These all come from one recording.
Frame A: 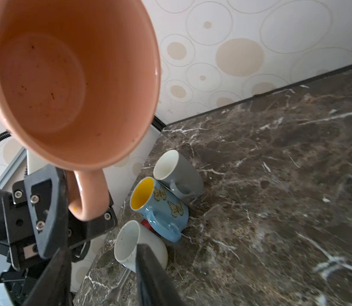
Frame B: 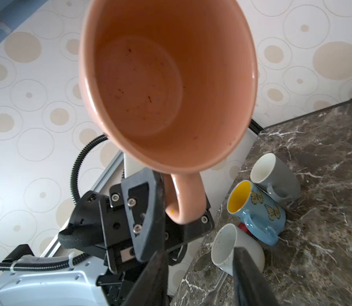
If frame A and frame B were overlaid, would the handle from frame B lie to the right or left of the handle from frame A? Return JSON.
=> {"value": "right"}
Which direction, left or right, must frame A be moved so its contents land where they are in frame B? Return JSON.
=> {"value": "right"}
